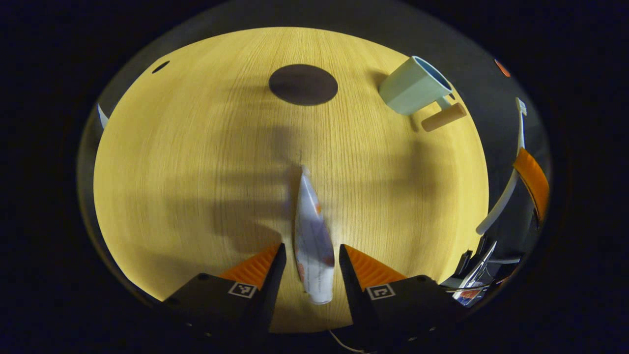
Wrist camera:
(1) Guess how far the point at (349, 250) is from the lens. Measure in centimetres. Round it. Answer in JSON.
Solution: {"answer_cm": 12}
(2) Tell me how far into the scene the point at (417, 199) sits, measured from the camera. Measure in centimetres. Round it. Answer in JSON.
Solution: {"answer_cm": 20}
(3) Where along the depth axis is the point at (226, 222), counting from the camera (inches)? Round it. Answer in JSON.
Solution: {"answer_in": 6}
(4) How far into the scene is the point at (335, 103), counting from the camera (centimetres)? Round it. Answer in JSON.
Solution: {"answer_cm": 19}
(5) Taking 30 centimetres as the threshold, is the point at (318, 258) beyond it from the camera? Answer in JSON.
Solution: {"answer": false}
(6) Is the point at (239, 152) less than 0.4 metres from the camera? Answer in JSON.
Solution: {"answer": true}
